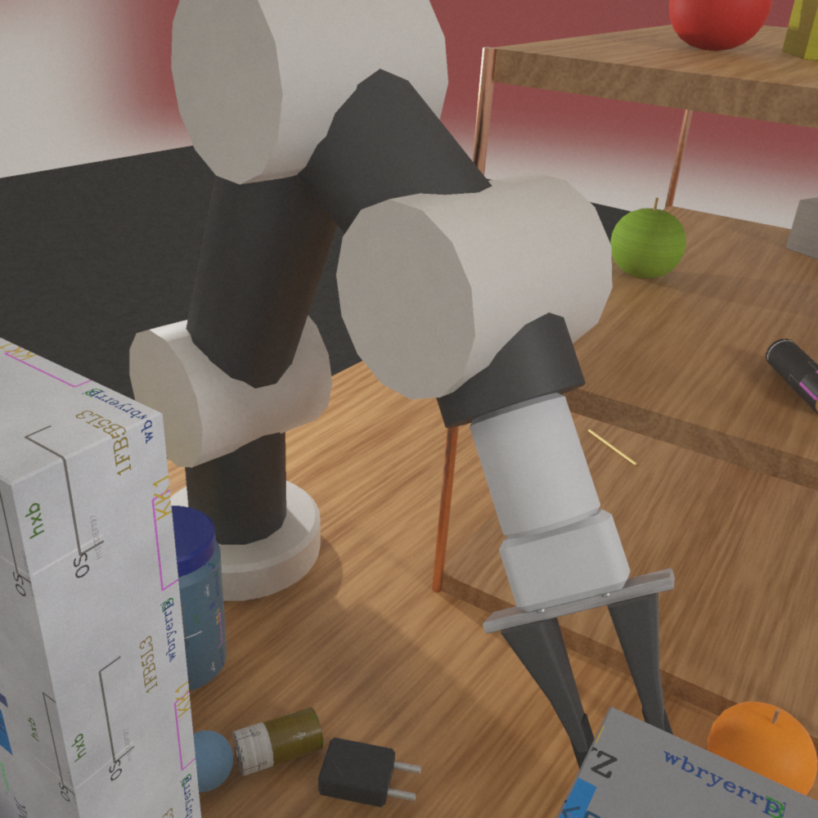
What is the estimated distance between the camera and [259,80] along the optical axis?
390mm

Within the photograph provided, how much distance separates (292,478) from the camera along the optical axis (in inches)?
30.80

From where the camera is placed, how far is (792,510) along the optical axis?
754mm

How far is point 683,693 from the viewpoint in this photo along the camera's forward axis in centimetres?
57.2

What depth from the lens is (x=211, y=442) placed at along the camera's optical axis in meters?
0.560

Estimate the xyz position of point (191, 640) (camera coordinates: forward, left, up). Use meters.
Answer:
(0.529, 0.138, -0.147)

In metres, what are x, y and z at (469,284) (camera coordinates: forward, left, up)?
(0.373, -0.027, 0.056)

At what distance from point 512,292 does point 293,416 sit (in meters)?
0.257

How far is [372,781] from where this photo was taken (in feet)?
1.591

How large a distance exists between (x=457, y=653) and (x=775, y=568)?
0.911 ft

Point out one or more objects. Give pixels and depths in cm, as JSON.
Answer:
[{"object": "battery", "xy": [795, 369], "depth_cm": 52.9}]

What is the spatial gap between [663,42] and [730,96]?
180mm

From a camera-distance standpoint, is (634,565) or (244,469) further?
(634,565)

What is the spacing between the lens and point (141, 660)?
0.998ft

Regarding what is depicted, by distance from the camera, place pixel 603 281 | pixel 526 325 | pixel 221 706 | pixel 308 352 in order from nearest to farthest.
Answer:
pixel 526 325, pixel 603 281, pixel 221 706, pixel 308 352

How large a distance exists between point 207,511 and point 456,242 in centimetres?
34.0

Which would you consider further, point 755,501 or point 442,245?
point 755,501

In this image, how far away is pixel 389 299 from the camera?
1.366 ft
